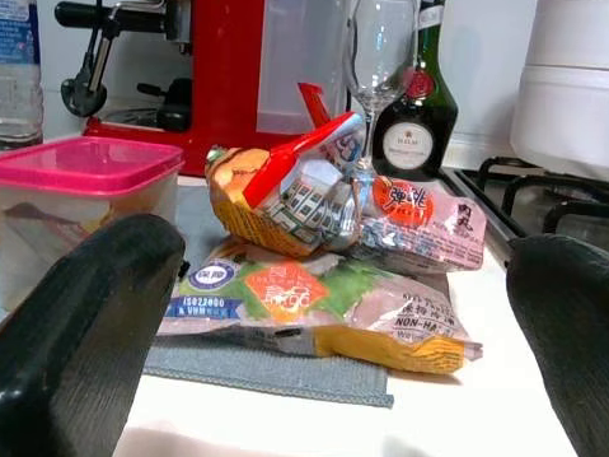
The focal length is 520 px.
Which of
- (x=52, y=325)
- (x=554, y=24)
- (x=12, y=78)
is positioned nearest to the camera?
(x=52, y=325)

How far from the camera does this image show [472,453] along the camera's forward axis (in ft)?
0.561

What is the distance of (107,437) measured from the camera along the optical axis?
0.075 metres

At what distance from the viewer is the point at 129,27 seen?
1.729 ft

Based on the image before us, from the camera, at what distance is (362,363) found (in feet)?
0.676

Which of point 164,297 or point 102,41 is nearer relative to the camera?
point 164,297

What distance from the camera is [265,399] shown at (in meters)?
0.183

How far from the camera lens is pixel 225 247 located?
24.4 cm

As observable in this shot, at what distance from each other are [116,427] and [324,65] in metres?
0.470

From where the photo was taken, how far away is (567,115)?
1.519 ft

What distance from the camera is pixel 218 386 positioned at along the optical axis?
18.7cm

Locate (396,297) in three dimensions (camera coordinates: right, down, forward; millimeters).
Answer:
(36, 27, 209)

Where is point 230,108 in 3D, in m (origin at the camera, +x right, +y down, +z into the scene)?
(-0.072, -0.116, 0.493)

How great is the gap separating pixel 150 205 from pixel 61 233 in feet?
0.135

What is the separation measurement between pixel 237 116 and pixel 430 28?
0.252 m

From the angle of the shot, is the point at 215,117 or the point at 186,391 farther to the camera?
the point at 215,117

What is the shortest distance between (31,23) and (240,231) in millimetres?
209

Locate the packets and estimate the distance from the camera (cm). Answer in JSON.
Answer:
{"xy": [327, 295], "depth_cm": 20.9}
